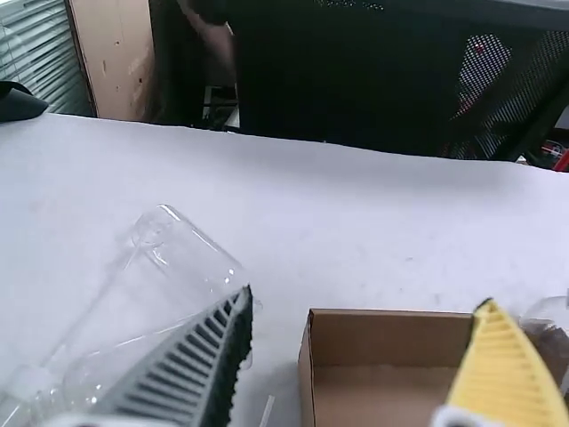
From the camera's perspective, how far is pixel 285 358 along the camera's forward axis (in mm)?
255

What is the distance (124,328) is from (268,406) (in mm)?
104

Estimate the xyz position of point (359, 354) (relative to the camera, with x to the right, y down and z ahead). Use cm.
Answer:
(4.6, 8.7, 25.0)

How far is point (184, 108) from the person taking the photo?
1.465 meters

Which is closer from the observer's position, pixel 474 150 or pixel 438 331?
pixel 438 331

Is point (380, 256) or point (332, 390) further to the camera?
point (380, 256)

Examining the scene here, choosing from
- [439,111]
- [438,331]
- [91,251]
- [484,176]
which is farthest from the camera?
[439,111]

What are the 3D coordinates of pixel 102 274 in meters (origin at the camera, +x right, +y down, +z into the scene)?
(-0.131, 0.043, 0.289)

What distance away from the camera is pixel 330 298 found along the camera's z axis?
0.970ft

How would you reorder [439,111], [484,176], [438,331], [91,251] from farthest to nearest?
[439,111]
[484,176]
[91,251]
[438,331]

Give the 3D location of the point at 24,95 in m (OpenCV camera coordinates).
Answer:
(-0.276, -0.125, 0.424)

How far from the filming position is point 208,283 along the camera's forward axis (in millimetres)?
293

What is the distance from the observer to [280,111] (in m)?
0.565

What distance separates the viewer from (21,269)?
284 mm

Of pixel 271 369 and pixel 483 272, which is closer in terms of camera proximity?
pixel 271 369

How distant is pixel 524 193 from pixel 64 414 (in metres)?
0.459

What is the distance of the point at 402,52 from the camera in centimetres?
47.1

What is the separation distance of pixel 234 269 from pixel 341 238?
9.9 centimetres

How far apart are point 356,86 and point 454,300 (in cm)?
31.0

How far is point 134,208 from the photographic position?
1.134ft

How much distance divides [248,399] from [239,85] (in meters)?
0.424

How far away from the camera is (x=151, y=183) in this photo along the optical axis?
1.229 ft

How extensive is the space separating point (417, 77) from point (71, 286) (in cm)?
43.6
